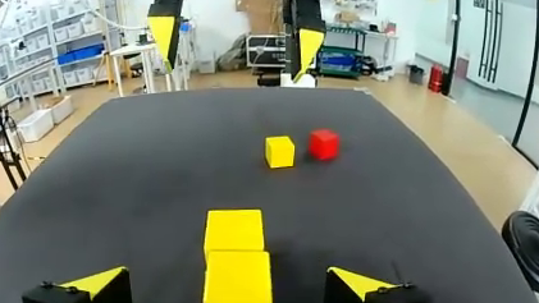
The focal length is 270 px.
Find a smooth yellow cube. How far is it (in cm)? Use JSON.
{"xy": [233, 230], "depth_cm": 14.2}
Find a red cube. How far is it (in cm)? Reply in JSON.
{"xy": [324, 142], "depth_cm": 34.9}
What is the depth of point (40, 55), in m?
3.499
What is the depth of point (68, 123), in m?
2.593
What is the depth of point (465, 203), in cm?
26.6
